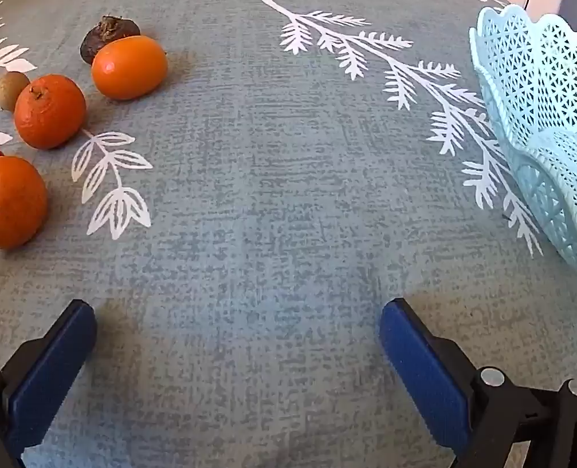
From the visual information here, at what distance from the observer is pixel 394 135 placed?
0.16m

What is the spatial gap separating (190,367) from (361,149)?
11.5 centimetres

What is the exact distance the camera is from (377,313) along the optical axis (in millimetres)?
116

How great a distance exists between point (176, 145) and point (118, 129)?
35 millimetres

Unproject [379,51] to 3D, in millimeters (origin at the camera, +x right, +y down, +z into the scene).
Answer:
(63, -117, 203)

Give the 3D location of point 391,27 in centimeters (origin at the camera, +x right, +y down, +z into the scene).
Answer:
(8.3, -15.1, 22.4)

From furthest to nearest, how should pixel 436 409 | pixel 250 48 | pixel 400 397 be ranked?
pixel 250 48 > pixel 400 397 > pixel 436 409

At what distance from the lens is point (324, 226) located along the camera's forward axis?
133mm

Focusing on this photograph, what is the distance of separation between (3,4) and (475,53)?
0.49m

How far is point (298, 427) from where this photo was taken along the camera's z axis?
3.66 inches

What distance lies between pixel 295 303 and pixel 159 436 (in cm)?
6.1

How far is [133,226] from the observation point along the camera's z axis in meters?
0.13

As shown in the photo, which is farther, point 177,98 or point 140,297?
point 177,98

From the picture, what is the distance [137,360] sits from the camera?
10.0cm

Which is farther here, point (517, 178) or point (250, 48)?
point (250, 48)

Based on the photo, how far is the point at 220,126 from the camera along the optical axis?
158 millimetres

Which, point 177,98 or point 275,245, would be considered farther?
point 177,98

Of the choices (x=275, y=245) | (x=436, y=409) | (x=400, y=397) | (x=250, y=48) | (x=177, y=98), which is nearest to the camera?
(x=436, y=409)

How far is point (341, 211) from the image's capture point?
137 millimetres

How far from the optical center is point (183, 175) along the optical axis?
14.2 cm

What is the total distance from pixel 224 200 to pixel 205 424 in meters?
0.08

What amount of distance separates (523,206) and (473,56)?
75 mm

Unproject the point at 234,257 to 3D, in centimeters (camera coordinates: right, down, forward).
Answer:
(-1.9, 0.8, 12.4)
